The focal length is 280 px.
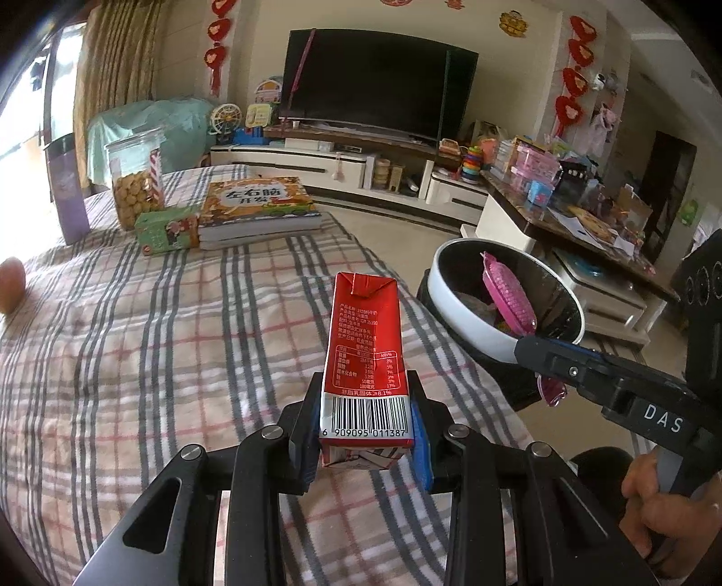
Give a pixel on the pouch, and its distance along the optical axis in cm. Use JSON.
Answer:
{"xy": [508, 293], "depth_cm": 14.3}

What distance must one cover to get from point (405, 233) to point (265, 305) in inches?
53.93

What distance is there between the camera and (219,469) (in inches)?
2.44

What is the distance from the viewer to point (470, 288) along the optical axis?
384 mm

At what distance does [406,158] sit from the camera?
5.117ft

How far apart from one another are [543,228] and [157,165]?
39.26 inches

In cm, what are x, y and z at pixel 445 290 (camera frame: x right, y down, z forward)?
(7.5, -1.8, 25.3)

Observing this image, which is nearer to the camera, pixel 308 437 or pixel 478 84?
pixel 308 437

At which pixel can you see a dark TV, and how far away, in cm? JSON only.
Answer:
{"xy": [379, 90], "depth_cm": 129.4}

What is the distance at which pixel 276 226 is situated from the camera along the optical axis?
323 mm

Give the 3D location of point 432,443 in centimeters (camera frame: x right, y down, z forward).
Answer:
(1.9, 3.8, 7.2)

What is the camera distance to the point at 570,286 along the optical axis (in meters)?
0.88

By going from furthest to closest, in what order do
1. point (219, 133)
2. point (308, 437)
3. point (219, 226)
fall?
point (219, 133) > point (219, 226) > point (308, 437)

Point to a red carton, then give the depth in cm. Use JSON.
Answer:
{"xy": [366, 361], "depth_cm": 10.6}

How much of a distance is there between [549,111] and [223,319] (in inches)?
84.59

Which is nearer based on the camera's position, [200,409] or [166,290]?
[200,409]

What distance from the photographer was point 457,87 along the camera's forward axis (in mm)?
1185

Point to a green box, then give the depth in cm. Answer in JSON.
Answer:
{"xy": [167, 232], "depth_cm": 27.0}

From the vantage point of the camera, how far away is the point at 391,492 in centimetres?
14.2

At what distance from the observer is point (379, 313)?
0.12 meters

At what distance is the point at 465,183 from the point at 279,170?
3.745 ft

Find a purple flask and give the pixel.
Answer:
[70, 194]
